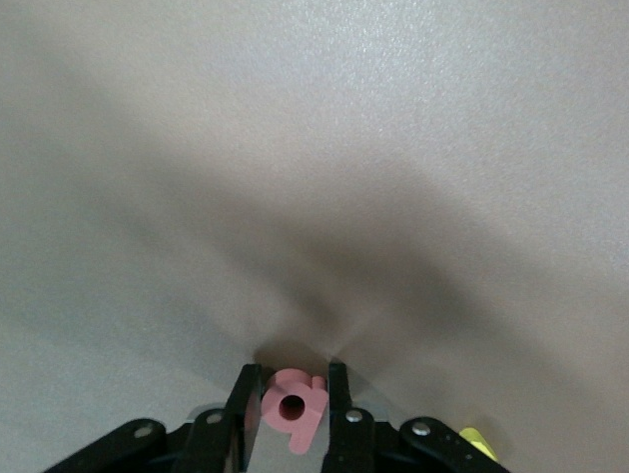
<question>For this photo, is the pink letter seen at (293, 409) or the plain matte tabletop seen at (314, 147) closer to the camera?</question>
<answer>plain matte tabletop</answer>
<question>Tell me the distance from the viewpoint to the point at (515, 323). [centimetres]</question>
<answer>14.2</answer>
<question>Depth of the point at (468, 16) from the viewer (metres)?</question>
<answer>0.118</answer>
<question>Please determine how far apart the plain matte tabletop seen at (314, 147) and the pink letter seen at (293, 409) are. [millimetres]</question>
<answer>104</answer>
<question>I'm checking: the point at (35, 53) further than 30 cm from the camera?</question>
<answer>no</answer>
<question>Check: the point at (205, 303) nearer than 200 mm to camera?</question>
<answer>yes</answer>
